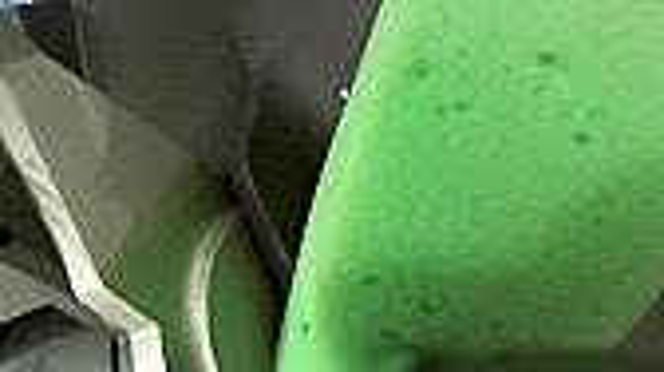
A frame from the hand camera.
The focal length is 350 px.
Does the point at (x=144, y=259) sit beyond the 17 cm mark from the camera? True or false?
False

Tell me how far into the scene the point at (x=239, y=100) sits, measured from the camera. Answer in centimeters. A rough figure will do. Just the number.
23

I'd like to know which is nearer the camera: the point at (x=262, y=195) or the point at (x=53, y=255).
point at (x=53, y=255)

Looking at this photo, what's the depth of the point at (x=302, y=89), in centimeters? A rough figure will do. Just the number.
18

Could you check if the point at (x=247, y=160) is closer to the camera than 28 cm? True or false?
True

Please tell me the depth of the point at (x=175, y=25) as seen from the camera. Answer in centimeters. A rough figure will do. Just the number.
26

